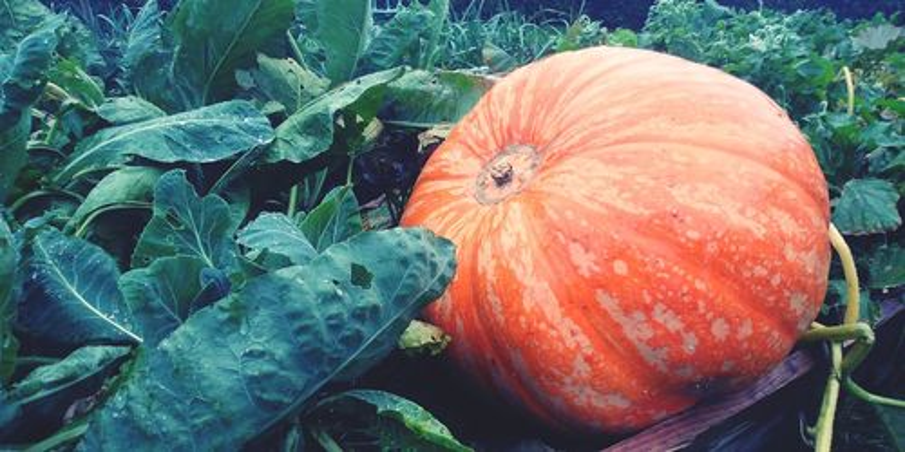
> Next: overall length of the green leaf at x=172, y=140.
Somewhere around 26 cm.
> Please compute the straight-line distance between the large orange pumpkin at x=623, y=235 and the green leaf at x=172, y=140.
My estimate is 54 cm.
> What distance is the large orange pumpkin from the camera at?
Depth: 128 cm.
